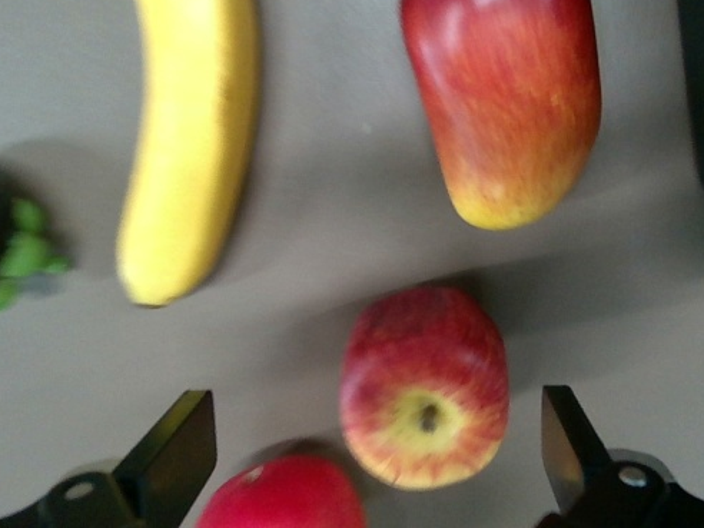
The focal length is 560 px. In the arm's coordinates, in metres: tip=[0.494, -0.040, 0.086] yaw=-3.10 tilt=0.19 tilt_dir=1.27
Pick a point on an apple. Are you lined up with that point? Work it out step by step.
Apple: pixel (424, 405)
Going straight down, the gripper lands at: (395, 332)
Offset right in the picture: about 0.011 m
Offset up in the picture: about -0.023 m
Picture right, in the arm's axes = (cos(yaw), sin(yaw)) = (cos(-3.10), sin(-3.10)) = (-0.999, -0.042)
Picture up, in the arm's axes = (-sin(yaw), cos(yaw)) = (0.042, -0.999)
Move = offset right * picture right + offset up * picture up = 0.011 * (-0.999, -0.042) + (-0.023) * (0.042, -0.999) = (-0.012, 0.023) m
Goal = tip + move = (0.494, -0.040) + (-0.012, 0.023) = (0.482, -0.017) m
Length of the move = sqrt((-0.012)^2 + 0.023^2) = 0.026 m
Lined up (within 0.02 m)? 0.026 >= 0.02, so no
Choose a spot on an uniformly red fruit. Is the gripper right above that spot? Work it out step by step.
Uniformly red fruit: pixel (285, 497)
Going straight down, the gripper lands at: (395, 332)
Offset right in the picture: about -0.051 m
Offset up in the picture: about -0.084 m
Picture right, in the arm's axes = (cos(yaw), sin(yaw)) = (cos(-3.10), sin(-3.10)) = (-0.999, -0.042)
Picture up, in the arm's axes = (-sin(yaw), cos(yaw)) = (0.042, -0.999)
Move = offset right * picture right + offset up * picture up = -0.051 * (-0.999, -0.042) + (-0.084) * (0.042, -0.999) = (0.047, 0.086) m
Goal = tip + move = (0.494, -0.040) + (0.047, 0.086) = (0.541, 0.046) m
Length of the move = sqrt(0.047^2 + 0.086^2) = 0.098 m
Lined up (within 0.02 m)? 0.098 >= 0.02, so no
